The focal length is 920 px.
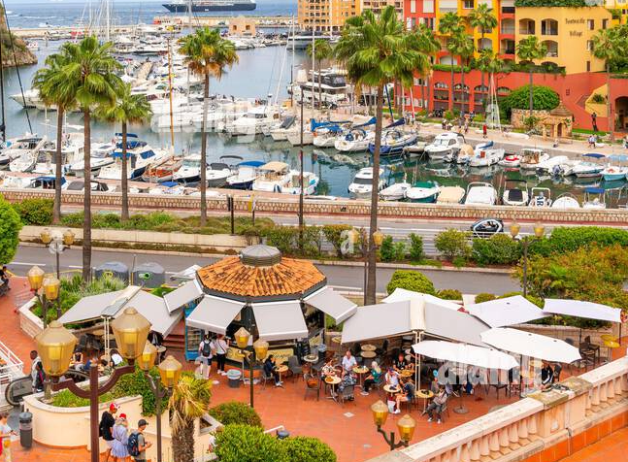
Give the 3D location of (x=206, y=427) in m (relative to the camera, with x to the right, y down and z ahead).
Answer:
(-2.06, 3.71, 17.55)

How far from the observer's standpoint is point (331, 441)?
1853 cm

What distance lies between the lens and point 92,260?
123ft

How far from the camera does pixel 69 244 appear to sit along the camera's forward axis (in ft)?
98.3

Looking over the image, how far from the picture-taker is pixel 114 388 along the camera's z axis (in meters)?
19.7

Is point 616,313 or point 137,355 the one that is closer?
point 137,355

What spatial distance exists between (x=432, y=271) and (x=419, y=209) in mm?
11452

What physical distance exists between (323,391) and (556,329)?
7.92m

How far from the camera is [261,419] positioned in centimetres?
1954

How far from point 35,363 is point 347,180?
5384 centimetres

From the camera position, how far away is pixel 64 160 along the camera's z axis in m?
65.1

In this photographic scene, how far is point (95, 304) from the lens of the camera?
77.6 feet

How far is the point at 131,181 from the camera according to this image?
191ft

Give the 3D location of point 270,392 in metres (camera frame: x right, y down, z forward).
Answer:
(-1.04, 3.71, 21.50)

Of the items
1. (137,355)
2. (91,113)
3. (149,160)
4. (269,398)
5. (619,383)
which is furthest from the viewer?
(149,160)

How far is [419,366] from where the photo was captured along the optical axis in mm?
20703

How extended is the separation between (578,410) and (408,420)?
7.44ft

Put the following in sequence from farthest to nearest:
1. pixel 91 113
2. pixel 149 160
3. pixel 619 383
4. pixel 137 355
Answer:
pixel 149 160
pixel 91 113
pixel 619 383
pixel 137 355

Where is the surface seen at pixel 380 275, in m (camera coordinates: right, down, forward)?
(2.54, 1.68, 36.40)

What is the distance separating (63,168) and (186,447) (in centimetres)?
5062

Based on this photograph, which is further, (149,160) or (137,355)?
(149,160)

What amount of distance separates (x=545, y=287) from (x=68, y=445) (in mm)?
15834
